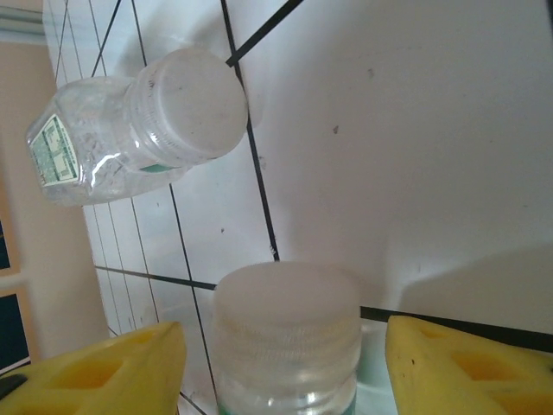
> After a horizontal flip of the image, would the crushed bottle at (112, 138) sit on the right side of the white cap at (285, 311)?
yes
> Looking at the front of a transparency of this image, is the crushed bottle at (112, 138) on the left or right of the white cap at (285, 311)?
left
> If the picture were mirrored top-to-bottom, would the crushed bottle at (112, 138) then sit nearer the bottom edge than the white cap at (285, 311)?
yes
